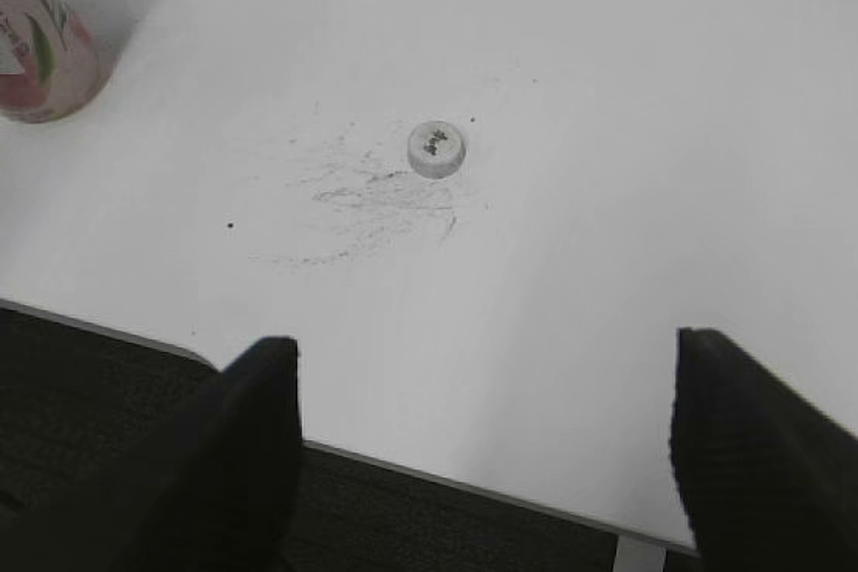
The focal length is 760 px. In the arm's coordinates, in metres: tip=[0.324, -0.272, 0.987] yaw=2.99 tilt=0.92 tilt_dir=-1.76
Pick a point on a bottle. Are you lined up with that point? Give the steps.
Bottle: pixel (50, 64)
Spot straight below the gripper: (458, 548)
Gap right in the picture ≈ -0.209 m
Gap up in the picture ≈ 0.228 m
Picture right, in the arm's axes = (cos(yaw), sin(yaw)) = (cos(2.99), sin(2.99)) = (-0.989, 0.151)
Picture up, in the arm's axes = (-sin(yaw), cos(yaw)) = (-0.151, -0.989)
Move = gap right × picture right + gap up × picture up = -0.209 × (-0.989, 0.151) + 0.228 × (-0.151, -0.989) = (0.172, -0.257) m
Goal = tip + move = (0.324, -0.272) + (0.172, -0.257) = (0.496, -0.529) m
Distance to move = √(0.172² + (-0.257)²) = 0.309 m
Lined up (within 0.02 m)? 0.309 ≥ 0.02, so no
